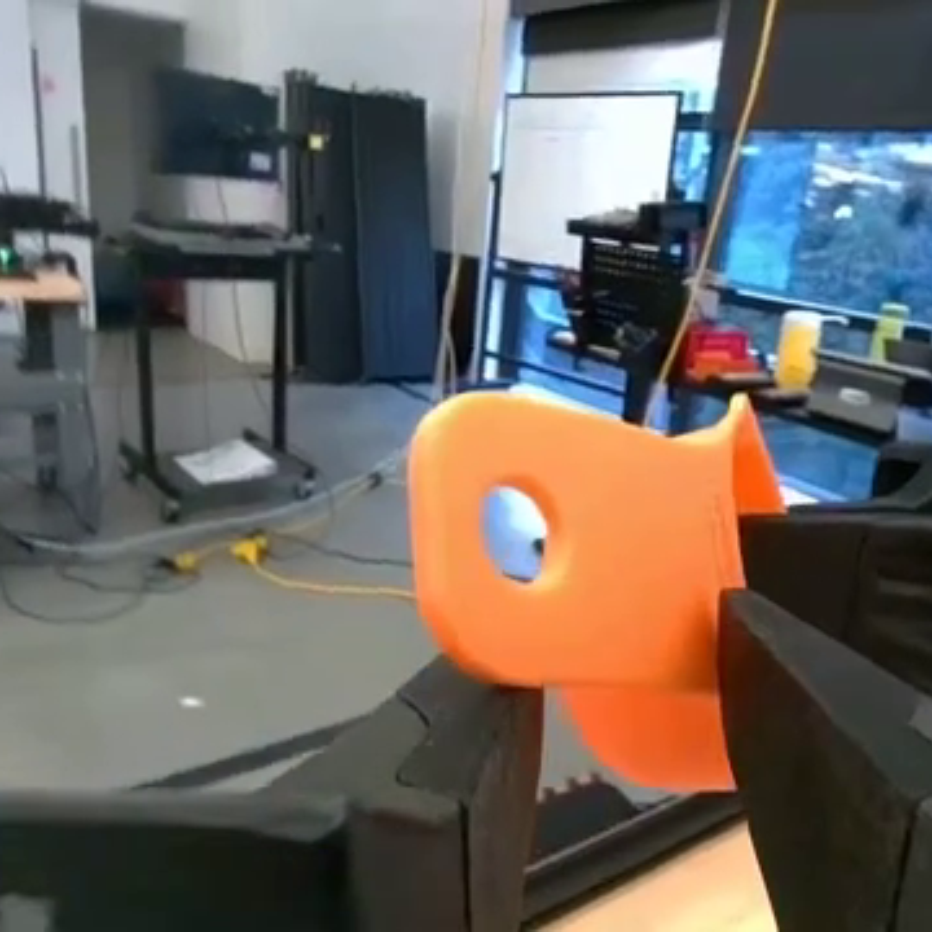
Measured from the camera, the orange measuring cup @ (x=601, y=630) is 9.1 cm away.
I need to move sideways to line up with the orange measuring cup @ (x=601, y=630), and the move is 0.4 cm to the left.
